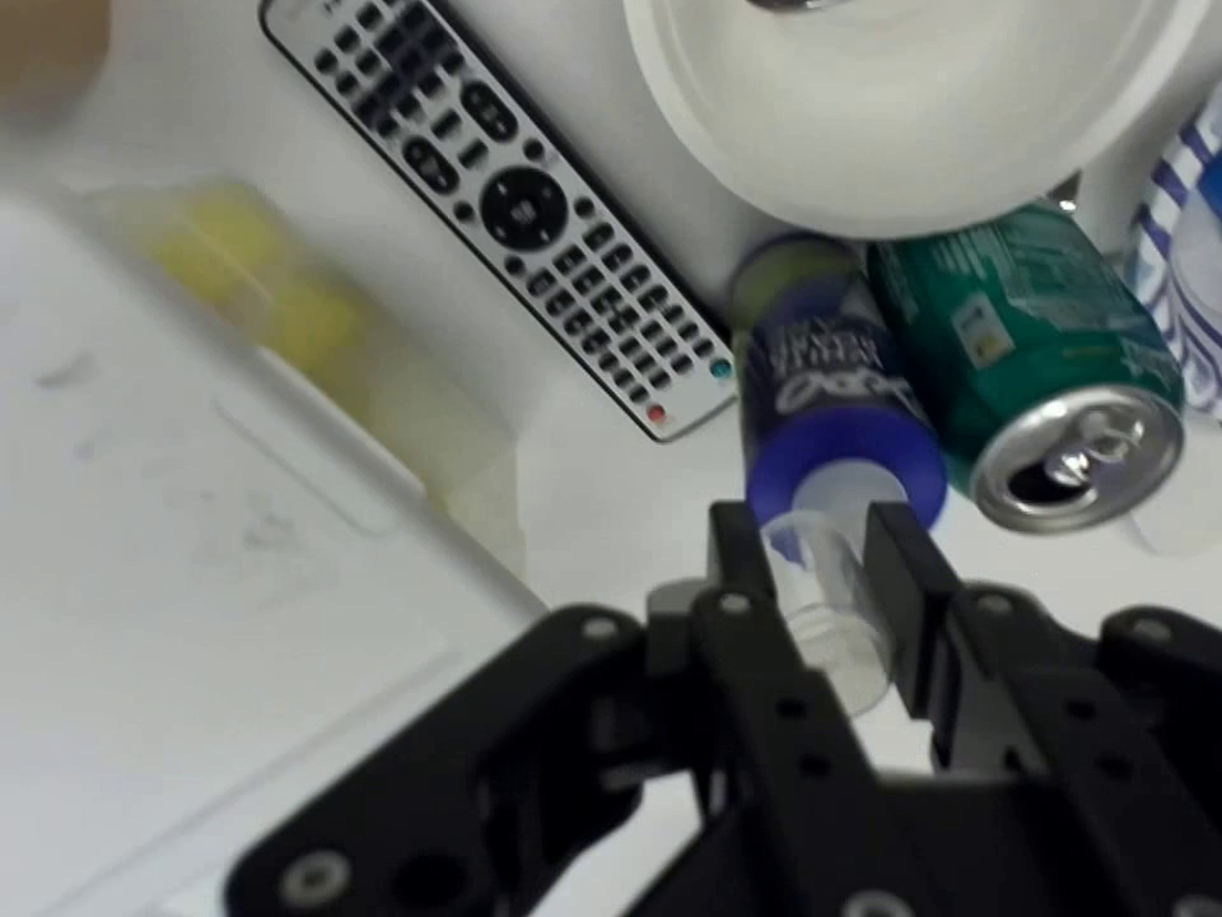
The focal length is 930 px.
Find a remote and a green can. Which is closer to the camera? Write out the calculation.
Remote: pixel (523, 209), depth ~ 31.1 cm
Green can: pixel (1015, 306), depth ~ 25.0 cm
Comparison: 25.0 < 31.1
Answer: green can
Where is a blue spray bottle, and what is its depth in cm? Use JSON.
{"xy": [822, 371], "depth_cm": 24.1}
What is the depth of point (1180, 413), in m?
0.24
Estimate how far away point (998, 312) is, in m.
0.25
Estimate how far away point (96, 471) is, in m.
0.26
